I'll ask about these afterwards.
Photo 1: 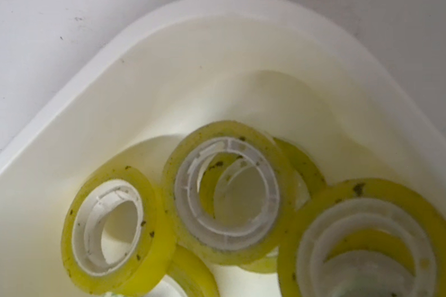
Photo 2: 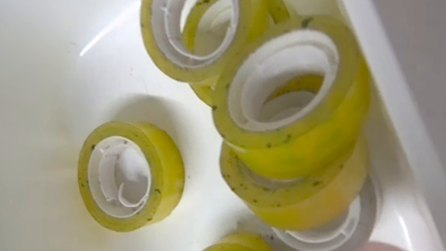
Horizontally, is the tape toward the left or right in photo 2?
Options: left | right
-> left
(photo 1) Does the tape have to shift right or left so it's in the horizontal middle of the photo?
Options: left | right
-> right
